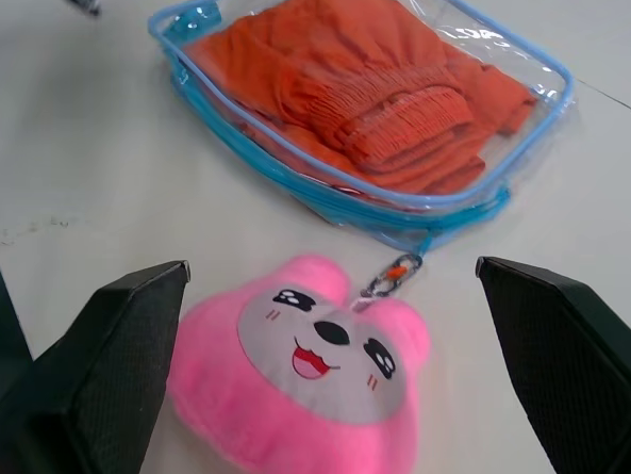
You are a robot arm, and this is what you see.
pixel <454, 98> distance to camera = 26.2 cm
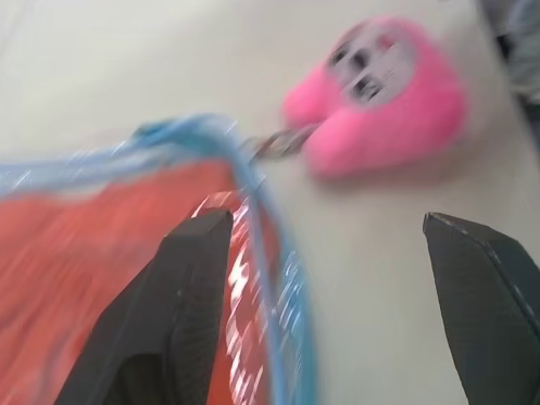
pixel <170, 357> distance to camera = 6.1 cm
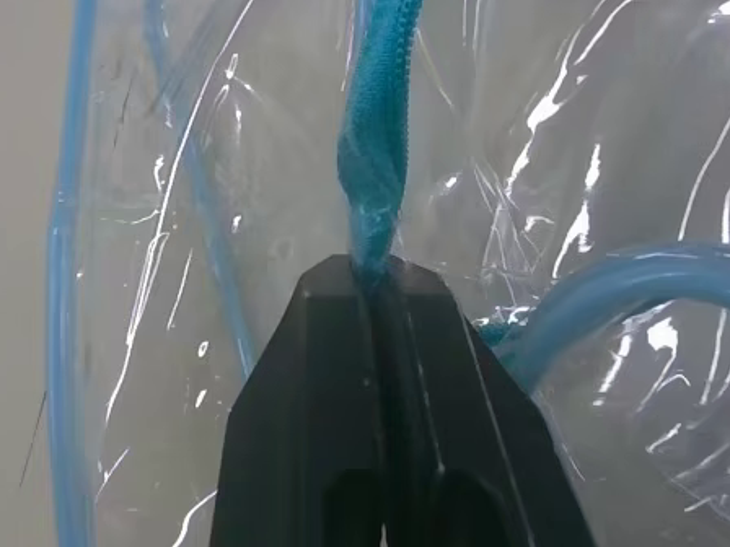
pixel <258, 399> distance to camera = 6.6 cm
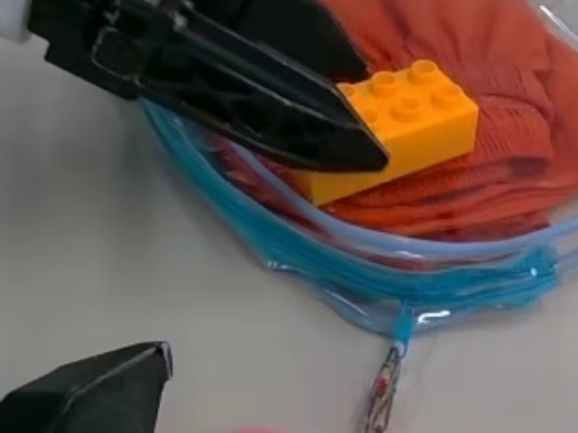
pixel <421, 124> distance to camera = 23.7 cm
